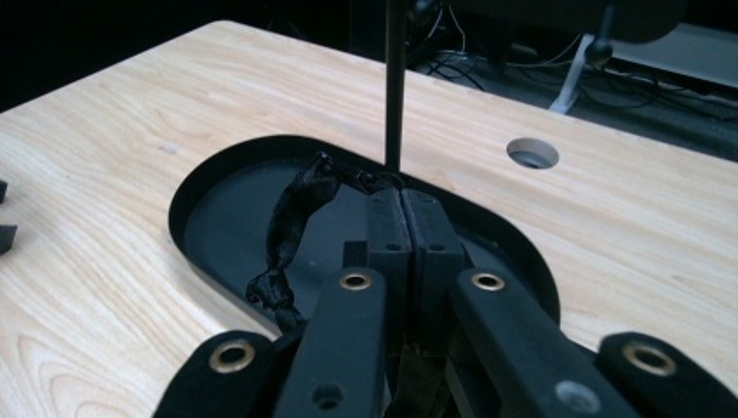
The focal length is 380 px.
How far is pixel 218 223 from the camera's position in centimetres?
31.5

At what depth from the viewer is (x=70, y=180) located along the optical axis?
361mm

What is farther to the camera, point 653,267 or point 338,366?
point 653,267

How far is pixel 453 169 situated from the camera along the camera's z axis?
0.357 metres

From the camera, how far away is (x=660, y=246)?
11.44 inches

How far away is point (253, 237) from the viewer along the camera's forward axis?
30.4cm

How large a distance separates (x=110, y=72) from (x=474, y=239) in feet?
1.727

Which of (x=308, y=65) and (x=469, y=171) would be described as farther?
(x=308, y=65)

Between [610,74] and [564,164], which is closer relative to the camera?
[564,164]

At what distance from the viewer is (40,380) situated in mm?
232

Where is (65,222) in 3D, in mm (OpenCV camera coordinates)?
(-261, 11, 324)

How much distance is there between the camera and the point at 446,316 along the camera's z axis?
0.264 ft

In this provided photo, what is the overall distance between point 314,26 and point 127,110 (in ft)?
4.008

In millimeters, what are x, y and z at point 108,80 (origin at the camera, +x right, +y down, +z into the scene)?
(-342, -168, 494)

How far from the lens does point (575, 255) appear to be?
287 mm

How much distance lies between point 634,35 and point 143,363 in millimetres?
315

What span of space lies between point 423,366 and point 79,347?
0.861 ft
